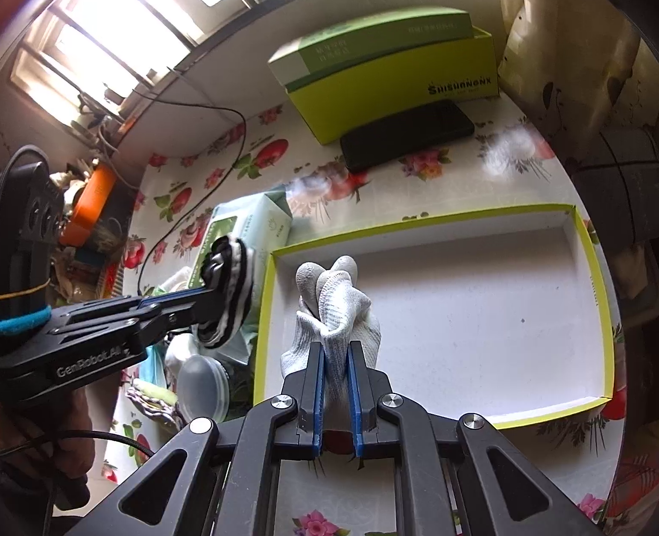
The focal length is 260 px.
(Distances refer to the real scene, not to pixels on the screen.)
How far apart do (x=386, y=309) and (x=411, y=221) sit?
74 mm

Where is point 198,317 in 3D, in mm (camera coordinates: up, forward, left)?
(-30, 146, 81)

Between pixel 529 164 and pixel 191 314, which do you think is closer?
pixel 191 314

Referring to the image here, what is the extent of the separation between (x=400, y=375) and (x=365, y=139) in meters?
0.268

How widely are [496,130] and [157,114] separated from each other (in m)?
0.638

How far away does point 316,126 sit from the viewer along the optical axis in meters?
0.317

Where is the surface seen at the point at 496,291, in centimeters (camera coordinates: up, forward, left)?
(-1.7, 17.5, -13.1)

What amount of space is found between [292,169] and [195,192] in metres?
0.258

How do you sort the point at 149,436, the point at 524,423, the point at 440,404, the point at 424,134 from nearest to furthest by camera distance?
the point at 524,423 < the point at 440,404 < the point at 424,134 < the point at 149,436

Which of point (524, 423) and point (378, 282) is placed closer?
point (524, 423)

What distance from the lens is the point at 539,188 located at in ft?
0.616

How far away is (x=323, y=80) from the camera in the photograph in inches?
10.01

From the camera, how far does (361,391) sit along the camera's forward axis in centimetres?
8.2

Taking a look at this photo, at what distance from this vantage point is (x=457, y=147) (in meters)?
0.247

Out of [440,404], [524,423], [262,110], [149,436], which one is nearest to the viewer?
[524,423]

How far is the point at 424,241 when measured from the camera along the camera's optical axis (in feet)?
0.695

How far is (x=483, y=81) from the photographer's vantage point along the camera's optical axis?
9.32 inches

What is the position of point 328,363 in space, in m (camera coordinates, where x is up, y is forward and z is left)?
(-0.042, 0.110, 0.000)

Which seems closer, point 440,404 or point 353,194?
point 440,404

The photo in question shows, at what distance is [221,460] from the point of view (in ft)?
0.192

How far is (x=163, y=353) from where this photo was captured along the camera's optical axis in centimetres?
33.1

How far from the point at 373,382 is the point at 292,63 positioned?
316mm

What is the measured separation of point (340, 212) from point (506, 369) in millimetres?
221
